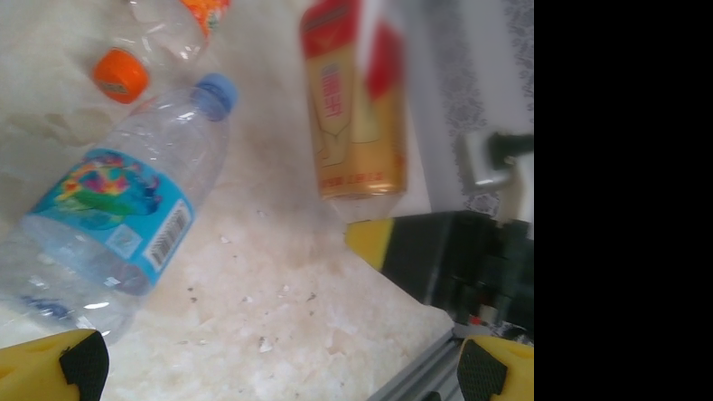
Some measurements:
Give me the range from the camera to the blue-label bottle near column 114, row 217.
16.2 cm

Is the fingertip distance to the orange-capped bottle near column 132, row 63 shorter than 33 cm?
Yes

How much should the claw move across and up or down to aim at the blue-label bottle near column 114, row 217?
7.7 cm to the left; 0.2 cm up

